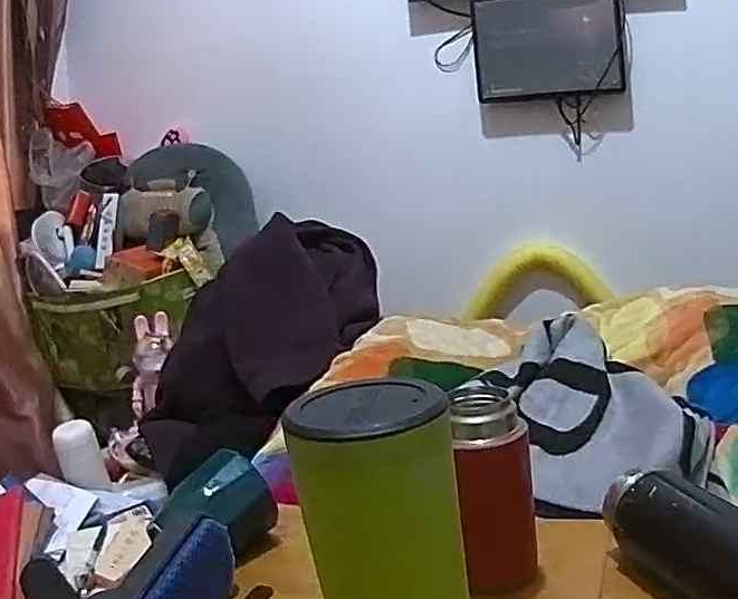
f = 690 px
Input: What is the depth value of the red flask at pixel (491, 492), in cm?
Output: Around 40.2cm
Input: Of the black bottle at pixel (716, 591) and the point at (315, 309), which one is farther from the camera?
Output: The point at (315, 309)
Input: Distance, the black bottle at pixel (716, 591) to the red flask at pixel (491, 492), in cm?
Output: Around 14.7cm
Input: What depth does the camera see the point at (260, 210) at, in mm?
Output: Around 2256mm
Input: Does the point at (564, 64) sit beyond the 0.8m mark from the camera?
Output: Yes
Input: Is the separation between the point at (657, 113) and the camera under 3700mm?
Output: Yes
